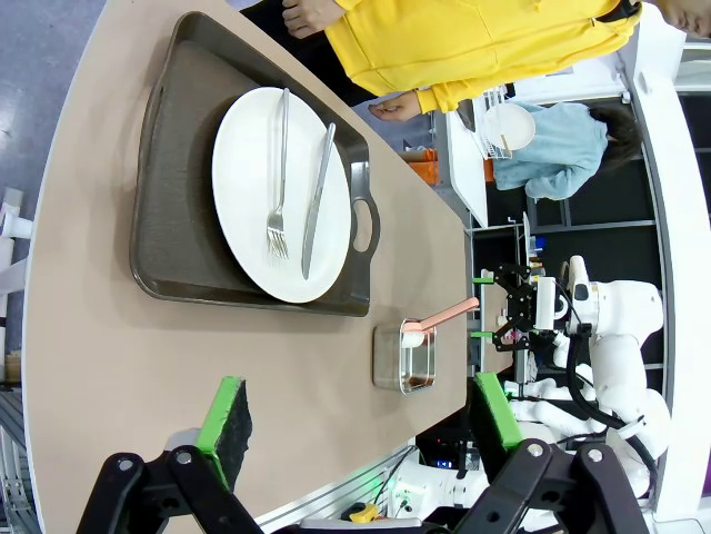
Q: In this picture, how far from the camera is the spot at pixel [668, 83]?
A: 315.5 centimeters
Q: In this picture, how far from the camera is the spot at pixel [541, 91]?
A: 392.4 centimeters
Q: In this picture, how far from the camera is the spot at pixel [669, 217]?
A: 318.2 centimeters
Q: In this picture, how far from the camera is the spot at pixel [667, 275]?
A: 329.8 centimeters
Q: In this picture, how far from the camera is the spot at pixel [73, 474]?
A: 22.6 centimeters
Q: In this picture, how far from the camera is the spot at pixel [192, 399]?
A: 34.3 centimeters
